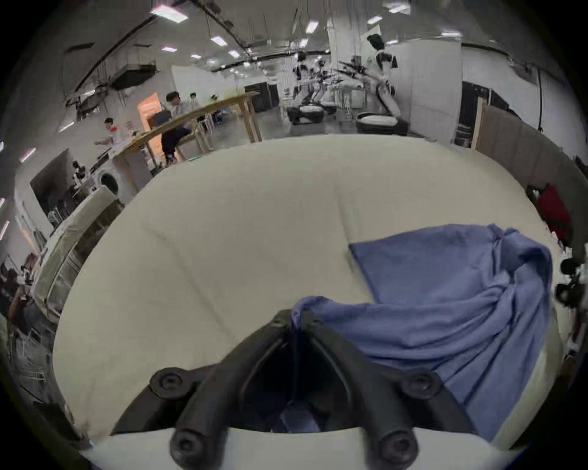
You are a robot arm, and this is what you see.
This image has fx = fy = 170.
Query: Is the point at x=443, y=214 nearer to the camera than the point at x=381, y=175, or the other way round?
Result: the point at x=443, y=214
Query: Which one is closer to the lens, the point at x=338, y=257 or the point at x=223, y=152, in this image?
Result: the point at x=338, y=257
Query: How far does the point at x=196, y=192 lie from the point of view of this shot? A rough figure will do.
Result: 446 mm
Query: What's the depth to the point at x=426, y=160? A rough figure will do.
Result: 507 mm
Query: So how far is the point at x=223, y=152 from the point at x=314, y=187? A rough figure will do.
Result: 528 mm
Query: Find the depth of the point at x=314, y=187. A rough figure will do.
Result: 390 mm
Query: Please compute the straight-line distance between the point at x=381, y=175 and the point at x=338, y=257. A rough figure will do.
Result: 307 mm
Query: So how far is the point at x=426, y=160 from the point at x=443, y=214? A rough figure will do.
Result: 367 mm
